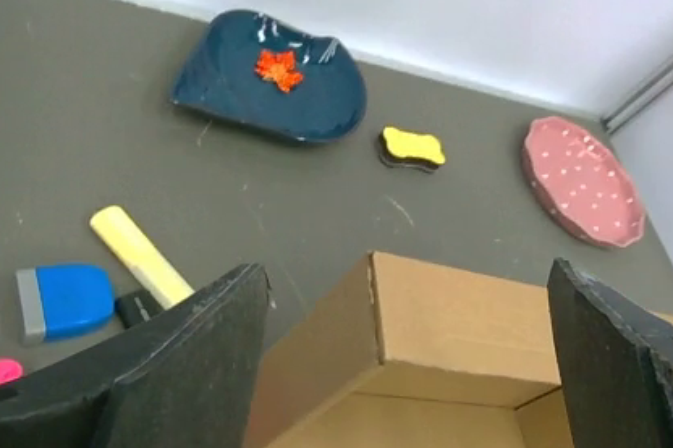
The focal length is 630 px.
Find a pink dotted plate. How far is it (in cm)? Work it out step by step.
Position in the image: (581, 185)
Edges: (530, 132), (636, 238)
Size in the image = sqrt((636 - 530)^2 + (238 - 132)^2) = 150 px
Actual size ≈ 19.0 cm
Distance = focal length * actual size / size in the image = 630 * 19.0 / 150 = 79.8 cm
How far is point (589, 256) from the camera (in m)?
0.747
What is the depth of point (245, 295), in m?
0.131
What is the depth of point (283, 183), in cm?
55.6
